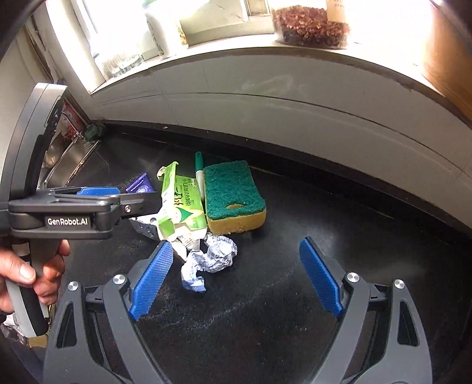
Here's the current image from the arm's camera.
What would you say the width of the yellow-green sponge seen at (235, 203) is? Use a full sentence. The yellow-green sponge seen at (235, 203) measures 6.0 cm across.
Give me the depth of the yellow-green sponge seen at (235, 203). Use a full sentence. The yellow-green sponge seen at (235, 203) appears at a camera distance of 19.7 cm.
